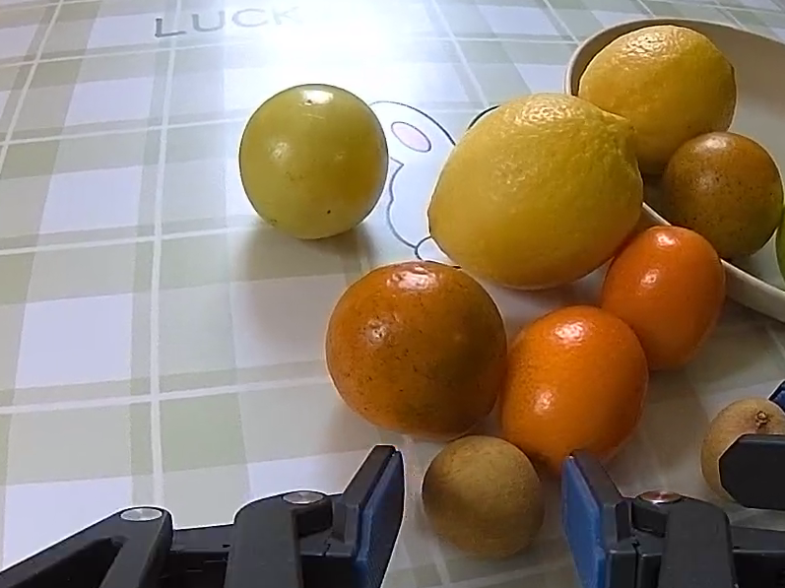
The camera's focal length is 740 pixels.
Operator: Would sliding the orange at <666, 277> a little leftward in the image bring it nearer to the lemon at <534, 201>?
Robot: Yes.
Operator: Right or left: which direction should I push the lemon to widen its gap from the photo's centre line?
Robot: Right.
